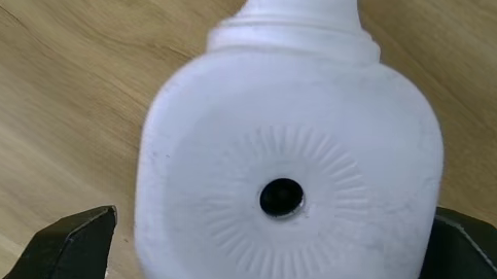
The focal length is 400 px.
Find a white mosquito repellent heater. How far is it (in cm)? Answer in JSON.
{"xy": [286, 200], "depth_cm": 8.0}
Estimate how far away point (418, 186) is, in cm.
7.3
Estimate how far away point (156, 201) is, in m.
0.077
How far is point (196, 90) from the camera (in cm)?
7.4
